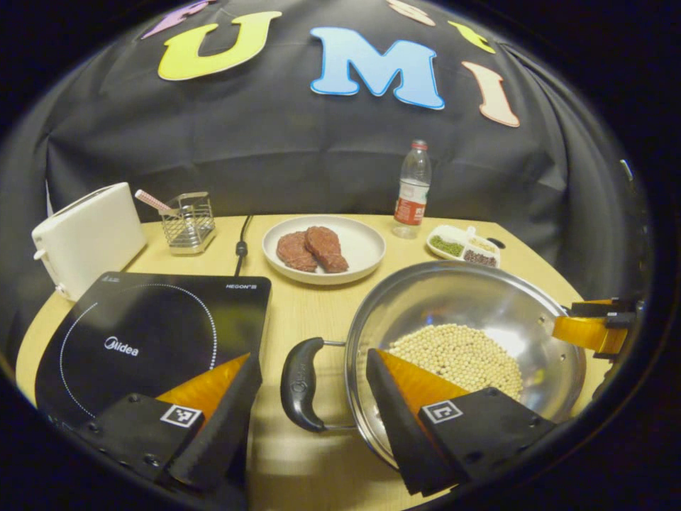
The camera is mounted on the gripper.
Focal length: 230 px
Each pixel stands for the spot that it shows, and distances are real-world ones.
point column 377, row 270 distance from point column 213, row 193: 450 mm
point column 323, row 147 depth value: 486 mm
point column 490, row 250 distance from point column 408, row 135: 374 mm
